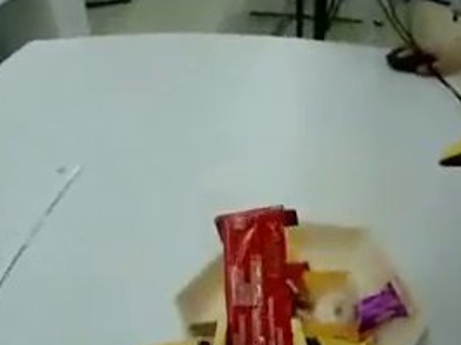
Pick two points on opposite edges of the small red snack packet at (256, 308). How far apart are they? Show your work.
True span ≈ 2.5 cm
Endpoints: (228, 309), (292, 307)
Span in the image = √((292 - 228)² + (309 - 307)²) = 64 px
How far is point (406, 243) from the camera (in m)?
0.376
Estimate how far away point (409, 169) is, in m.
0.455
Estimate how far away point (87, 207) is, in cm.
44.4
